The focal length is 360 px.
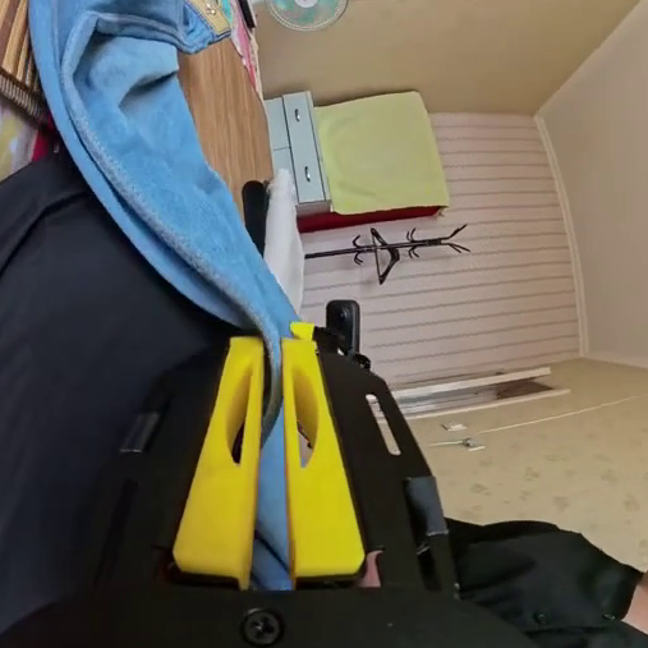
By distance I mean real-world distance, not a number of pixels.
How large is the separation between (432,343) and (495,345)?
0.601m

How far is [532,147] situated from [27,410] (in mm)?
4046

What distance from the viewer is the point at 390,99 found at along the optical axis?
8.804 feet

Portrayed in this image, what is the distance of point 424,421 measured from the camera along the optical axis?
81.66 inches

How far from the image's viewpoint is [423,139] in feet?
8.880

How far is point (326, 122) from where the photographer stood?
2710mm

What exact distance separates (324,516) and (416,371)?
3.187 meters

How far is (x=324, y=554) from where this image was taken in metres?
0.061

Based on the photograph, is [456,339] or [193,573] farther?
[456,339]

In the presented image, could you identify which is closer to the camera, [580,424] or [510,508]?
[510,508]

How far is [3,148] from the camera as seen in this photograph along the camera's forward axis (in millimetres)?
160

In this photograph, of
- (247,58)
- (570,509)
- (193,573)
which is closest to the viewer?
(193,573)

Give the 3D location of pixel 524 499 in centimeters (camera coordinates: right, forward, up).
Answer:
(71.5, 106.0, -58.7)

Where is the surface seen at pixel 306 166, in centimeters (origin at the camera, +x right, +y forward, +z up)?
(-11.6, 260.9, 120.0)

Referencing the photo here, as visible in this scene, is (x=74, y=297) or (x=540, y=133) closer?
(x=74, y=297)

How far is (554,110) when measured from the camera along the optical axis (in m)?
2.736

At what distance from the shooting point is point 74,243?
0.164 m

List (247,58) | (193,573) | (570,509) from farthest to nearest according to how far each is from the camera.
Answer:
(247,58) → (570,509) → (193,573)

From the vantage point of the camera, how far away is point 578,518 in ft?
2.866

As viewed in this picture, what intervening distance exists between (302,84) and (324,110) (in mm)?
292

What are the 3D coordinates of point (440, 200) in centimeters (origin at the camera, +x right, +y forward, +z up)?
(94.9, 275.9, 99.8)

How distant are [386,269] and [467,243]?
784 millimetres

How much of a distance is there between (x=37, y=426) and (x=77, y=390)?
0.091ft
